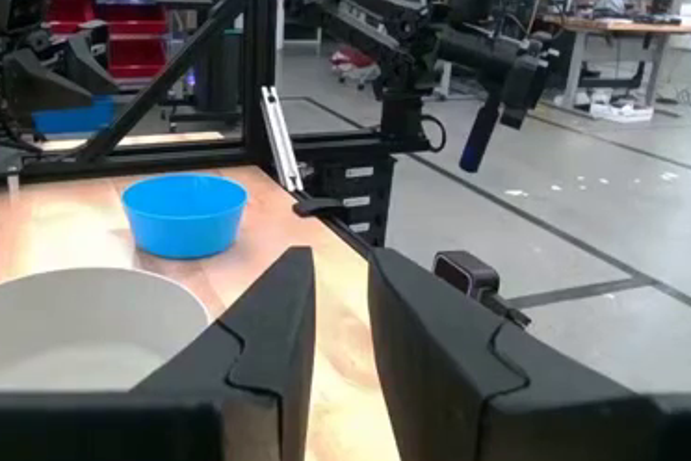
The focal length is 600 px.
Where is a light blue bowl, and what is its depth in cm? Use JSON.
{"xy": [169, 225], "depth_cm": 54.1}
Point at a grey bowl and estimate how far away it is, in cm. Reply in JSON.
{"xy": [71, 328], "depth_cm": 40.0}
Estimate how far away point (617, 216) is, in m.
3.123
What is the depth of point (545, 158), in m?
4.059
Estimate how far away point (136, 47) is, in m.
4.371
